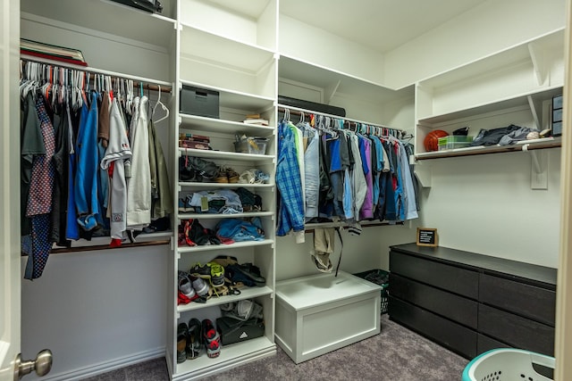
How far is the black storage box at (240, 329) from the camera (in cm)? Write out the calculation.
Edges: (218, 332), (263, 321)
Physical size ~ 35.4 cm
Size in pixels = sqrt((263 - 218)**2 + (332 - 321)**2) = 46 px
Focal length ~ 260 px
Depth = focal length * physical size / size in pixels = 260 * 35.4 / 46 = 200.1 cm
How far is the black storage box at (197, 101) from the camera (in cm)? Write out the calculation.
Edges: (179, 101), (219, 101)
Physical size ~ 26.8 cm
Size in pixels = 219 - 179 = 40 px
Depth = focal length * physical size / size in pixels = 260 * 26.8 / 40 = 174.2 cm
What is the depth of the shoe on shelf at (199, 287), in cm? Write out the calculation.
Edges: (190, 274), (203, 296)
Physical size ~ 17.3 cm
Size in pixels = sqrt((203 - 190)**2 + (296 - 274)**2) = 26 px
Depth = focal length * physical size / size in pixels = 260 * 17.3 / 26 = 173.0 cm
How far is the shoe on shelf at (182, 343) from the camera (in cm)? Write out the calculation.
Edges: (182, 322), (180, 363)
Physical size ~ 27.6 cm
Size in pixels = sqrt((182 - 180)**2 + (363 - 322)**2) = 41 px
Depth = focal length * physical size / size in pixels = 260 * 27.6 / 41 = 175.0 cm
